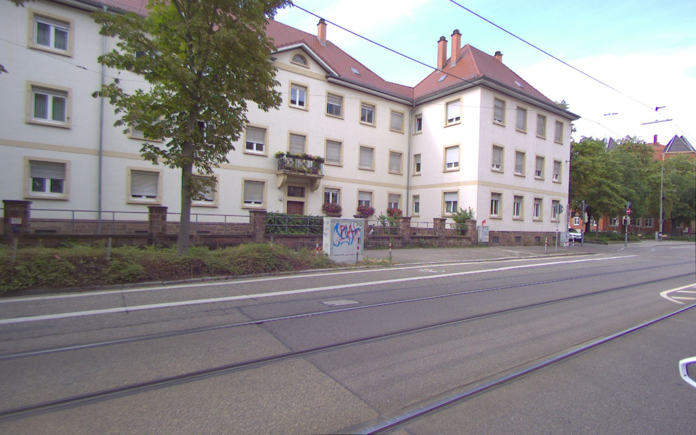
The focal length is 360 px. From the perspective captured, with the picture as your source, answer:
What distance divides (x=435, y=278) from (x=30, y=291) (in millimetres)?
8627

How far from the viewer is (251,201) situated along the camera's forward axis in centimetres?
2058

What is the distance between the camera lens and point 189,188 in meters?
9.20

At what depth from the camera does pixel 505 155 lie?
2453 cm

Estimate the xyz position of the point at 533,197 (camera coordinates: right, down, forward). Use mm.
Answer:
(13905, -1683, 27100)

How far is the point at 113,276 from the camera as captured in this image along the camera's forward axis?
24.9ft

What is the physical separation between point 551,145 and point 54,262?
102ft

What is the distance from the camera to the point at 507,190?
24.8 meters

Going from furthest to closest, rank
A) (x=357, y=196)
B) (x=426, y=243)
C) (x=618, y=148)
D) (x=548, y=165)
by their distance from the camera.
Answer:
(x=618, y=148) > (x=548, y=165) > (x=357, y=196) > (x=426, y=243)

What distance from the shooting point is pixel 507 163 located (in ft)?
81.1

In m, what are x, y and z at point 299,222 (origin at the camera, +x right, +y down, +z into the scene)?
(-2.29, 0.09, 16.16)

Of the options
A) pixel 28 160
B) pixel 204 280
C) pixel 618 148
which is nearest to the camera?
pixel 204 280

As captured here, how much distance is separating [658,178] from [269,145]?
61226 mm

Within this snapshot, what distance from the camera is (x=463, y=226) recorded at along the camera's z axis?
22.6 meters

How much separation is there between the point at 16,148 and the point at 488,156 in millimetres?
24361

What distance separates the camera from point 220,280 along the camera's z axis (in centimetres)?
820

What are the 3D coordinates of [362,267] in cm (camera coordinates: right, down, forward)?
(38, 144, 1125)

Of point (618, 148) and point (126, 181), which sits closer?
point (126, 181)

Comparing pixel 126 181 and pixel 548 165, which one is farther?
pixel 548 165

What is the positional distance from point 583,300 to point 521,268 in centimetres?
513

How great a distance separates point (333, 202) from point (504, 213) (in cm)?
1178

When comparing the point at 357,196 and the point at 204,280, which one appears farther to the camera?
the point at 357,196

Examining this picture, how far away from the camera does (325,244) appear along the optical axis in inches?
475
